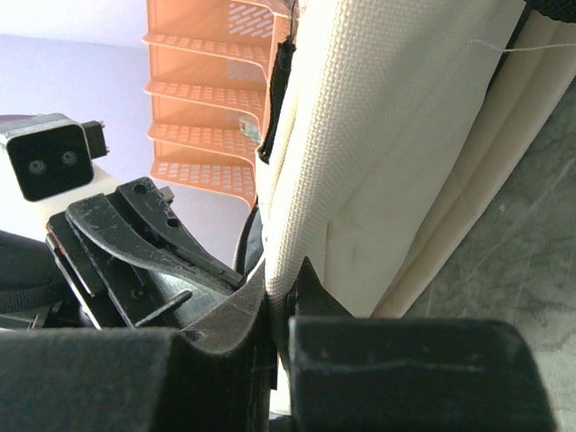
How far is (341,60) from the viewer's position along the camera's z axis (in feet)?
0.29

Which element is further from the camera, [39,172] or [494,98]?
[39,172]

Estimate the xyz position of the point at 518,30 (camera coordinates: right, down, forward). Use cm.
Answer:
(10.5, -8.5, 17.1)

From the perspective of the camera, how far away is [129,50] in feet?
2.99

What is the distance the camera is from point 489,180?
203 millimetres

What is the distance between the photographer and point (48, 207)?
237mm

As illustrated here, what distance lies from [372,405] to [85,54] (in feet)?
3.46

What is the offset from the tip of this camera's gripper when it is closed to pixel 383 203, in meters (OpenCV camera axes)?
(0.047, -0.024, 0.042)

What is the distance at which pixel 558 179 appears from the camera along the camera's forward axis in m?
0.17

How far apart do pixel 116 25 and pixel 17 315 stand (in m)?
0.76

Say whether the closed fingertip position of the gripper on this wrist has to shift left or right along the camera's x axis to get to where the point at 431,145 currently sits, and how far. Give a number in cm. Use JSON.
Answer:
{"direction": "right", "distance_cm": 7.1}

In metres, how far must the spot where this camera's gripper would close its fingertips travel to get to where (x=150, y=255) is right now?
0.09

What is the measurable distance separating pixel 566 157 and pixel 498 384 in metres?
0.17

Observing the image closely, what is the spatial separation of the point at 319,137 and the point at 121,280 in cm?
16.9

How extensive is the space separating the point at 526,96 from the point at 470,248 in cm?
9.0

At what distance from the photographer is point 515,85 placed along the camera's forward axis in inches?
7.06

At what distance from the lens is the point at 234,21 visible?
2.164 feet

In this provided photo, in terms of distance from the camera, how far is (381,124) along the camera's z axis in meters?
0.11

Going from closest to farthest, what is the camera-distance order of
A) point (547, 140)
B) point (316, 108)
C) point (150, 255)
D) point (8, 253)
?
point (316, 108) < point (547, 140) < point (150, 255) < point (8, 253)

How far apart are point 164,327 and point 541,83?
0.724ft

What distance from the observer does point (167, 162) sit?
78.2 cm

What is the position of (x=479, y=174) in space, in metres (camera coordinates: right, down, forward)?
(0.105, -0.023, 0.209)

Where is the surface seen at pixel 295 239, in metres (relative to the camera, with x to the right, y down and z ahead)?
(0.002, 0.006, 0.104)

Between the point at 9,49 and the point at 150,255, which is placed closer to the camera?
the point at 150,255

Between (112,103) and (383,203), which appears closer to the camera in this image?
(383,203)

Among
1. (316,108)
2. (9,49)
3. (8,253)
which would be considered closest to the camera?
(316,108)

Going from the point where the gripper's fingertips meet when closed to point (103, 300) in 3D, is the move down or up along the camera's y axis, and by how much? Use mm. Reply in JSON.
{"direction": "down", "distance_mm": 30}
